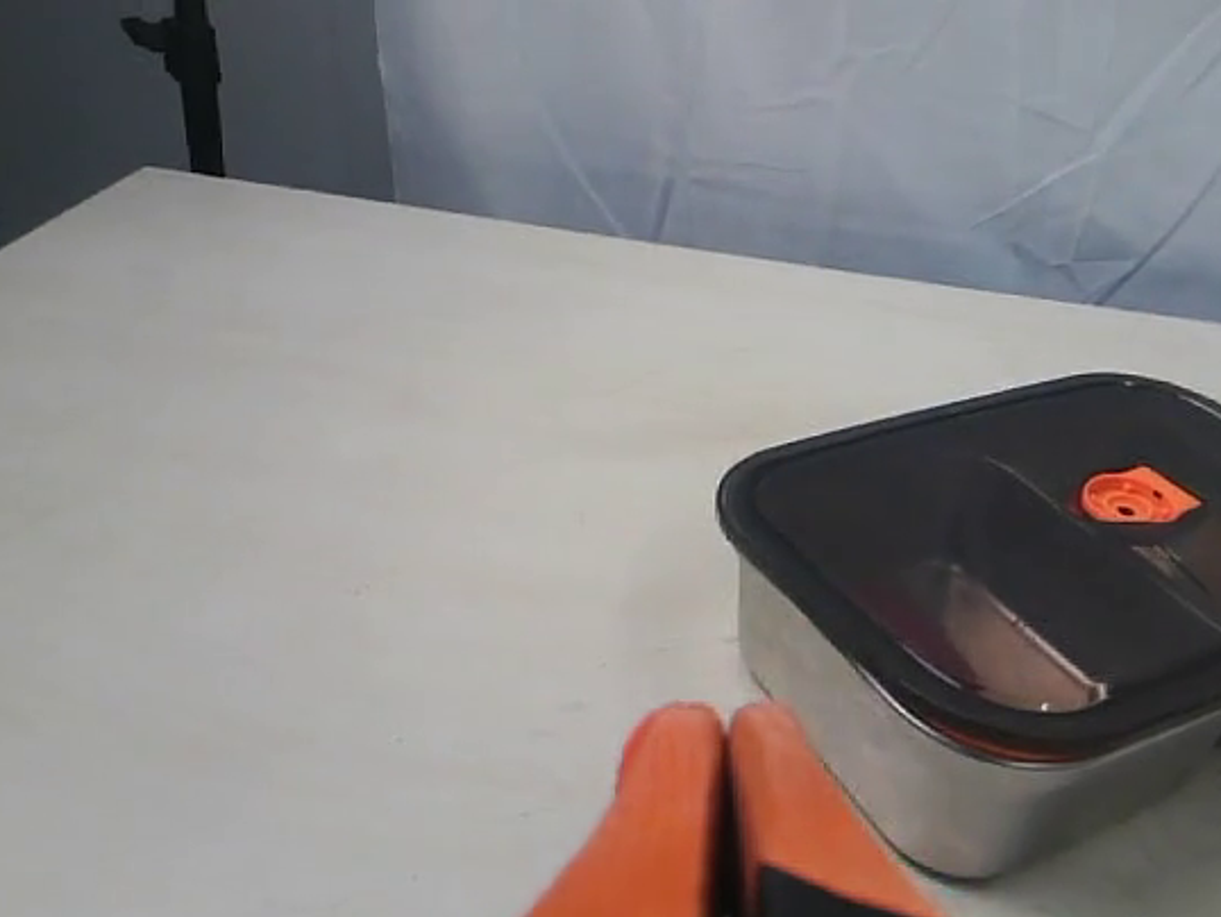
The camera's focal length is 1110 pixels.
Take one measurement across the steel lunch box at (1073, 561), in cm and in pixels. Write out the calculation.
Physical size ≈ 14.5 cm
Edges: (993, 395), (1179, 782)
Apparent size = sqrt((1179 - 993)^2 + (782 - 395)^2) = 429 px
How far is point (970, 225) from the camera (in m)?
0.706
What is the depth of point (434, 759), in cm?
33.8
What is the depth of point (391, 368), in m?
0.519
